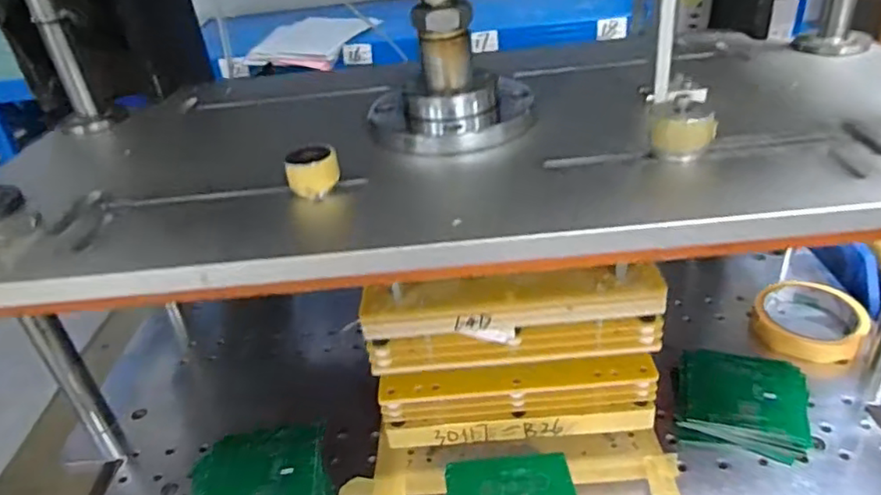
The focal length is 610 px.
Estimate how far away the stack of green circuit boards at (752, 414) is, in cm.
49.6
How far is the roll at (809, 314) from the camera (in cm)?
56.4
